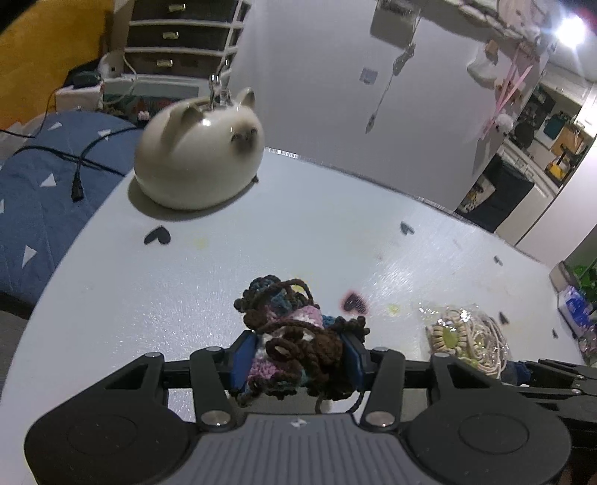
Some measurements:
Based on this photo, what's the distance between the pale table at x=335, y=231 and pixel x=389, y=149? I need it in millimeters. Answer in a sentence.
They're about 839mm apart.
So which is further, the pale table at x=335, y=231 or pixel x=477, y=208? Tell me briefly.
pixel x=477, y=208
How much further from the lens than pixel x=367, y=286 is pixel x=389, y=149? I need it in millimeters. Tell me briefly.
684mm farther.
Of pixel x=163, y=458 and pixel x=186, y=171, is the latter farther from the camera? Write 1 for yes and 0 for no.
1
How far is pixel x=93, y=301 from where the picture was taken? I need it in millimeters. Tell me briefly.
Looks like 198mm.
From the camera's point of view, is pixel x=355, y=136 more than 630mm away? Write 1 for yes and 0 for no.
1
